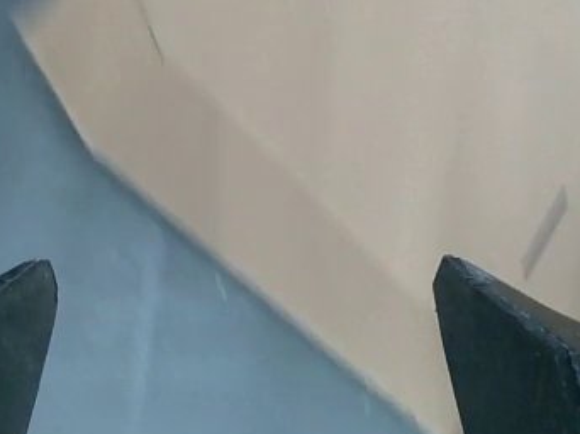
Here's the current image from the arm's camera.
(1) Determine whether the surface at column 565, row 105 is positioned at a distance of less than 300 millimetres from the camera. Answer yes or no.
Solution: no
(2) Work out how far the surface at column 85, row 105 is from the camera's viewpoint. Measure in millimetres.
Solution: 264 millimetres
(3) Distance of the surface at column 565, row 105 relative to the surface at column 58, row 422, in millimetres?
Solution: 350 millimetres
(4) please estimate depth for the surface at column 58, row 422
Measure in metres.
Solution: 0.27 metres
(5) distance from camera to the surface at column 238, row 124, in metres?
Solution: 0.30 metres
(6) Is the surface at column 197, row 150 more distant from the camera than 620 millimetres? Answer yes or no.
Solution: no
